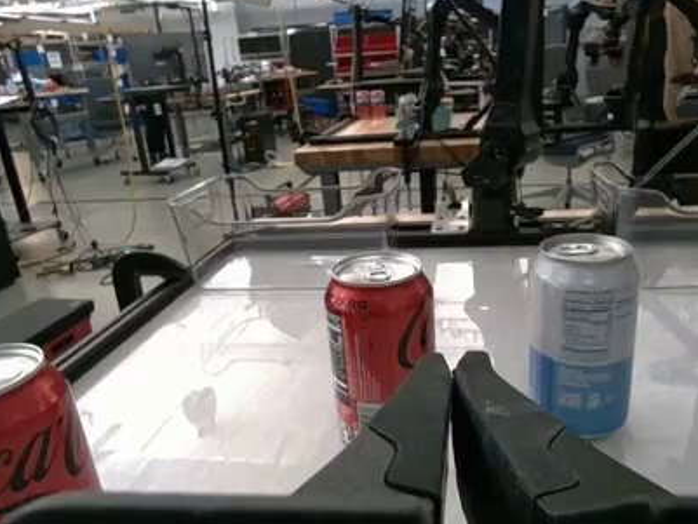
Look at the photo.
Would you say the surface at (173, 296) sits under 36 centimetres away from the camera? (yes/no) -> No.
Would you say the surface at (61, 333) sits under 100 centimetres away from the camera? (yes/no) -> No.
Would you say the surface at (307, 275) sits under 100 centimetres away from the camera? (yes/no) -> Yes.
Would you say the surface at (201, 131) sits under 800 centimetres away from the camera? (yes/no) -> Yes.
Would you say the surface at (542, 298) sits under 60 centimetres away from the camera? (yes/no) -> Yes.
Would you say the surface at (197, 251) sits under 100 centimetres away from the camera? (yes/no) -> Yes.
